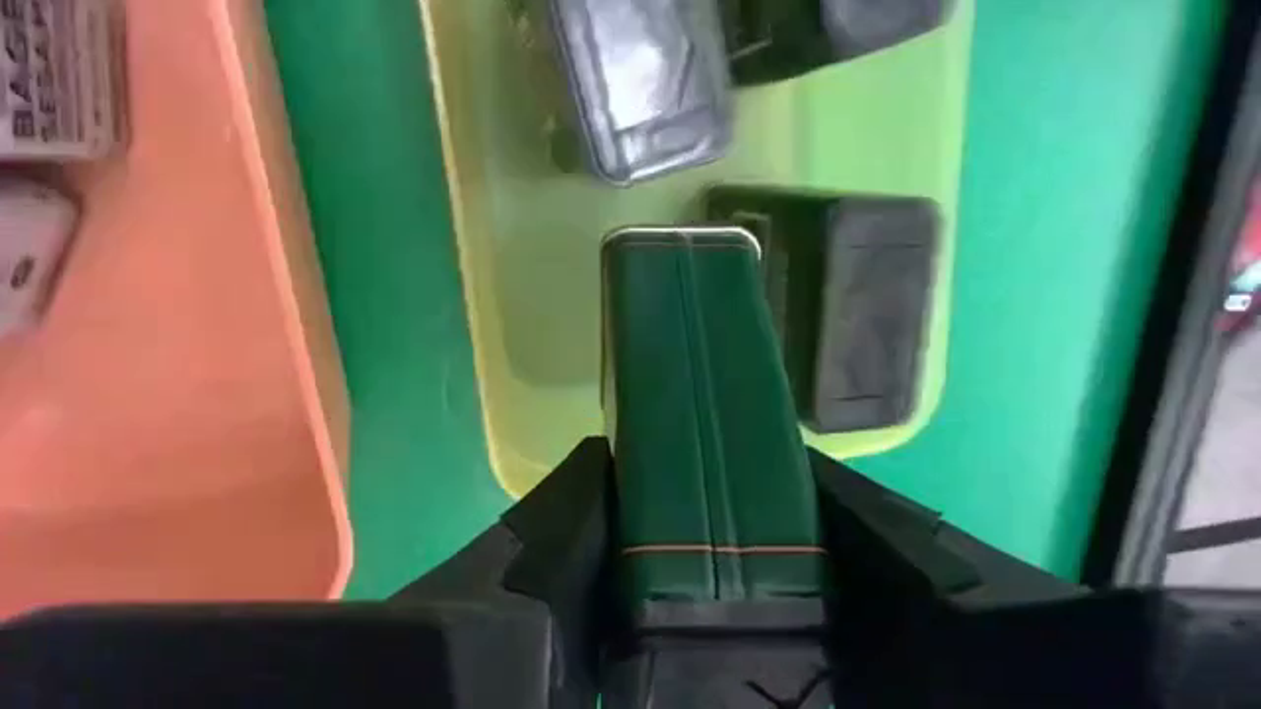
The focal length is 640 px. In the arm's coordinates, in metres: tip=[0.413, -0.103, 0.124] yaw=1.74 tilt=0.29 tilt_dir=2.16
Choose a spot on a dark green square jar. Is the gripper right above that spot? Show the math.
Dark green square jar: pixel (686, 375)
Spot straight below the gripper: (580, 332)
Offset right in the image ~ -0.006 m, ignoring height (the point only appears right of the landing spot because of the viewpoint)
Offset up in the image ~ 0.019 m, ignoring height (the point only appears below the landing spot because of the viewpoint)
Image right, in the arm's axes = (cos(yaw), sin(yaw)) = (cos(1.74), sin(1.74)) = (-0.168, 0.986)
Image up, in the arm's axes = (-sin(yaw), cos(yaw)) = (-0.986, -0.168)
Move = offset right * image right + offset up * image up = -0.006 * (-0.168, 0.986) + 0.019 * (-0.986, -0.168) = (-0.018, -0.009) m
New position = tip + move = (0.413, -0.103) + (-0.018, -0.009) = (0.395, -0.112) m
Distance to move = sqrt((-0.018)**2 + (-0.009)**2) = 0.02012 m
Lined up (within 0.02 m)? 0.02012 >= 0.02, so no
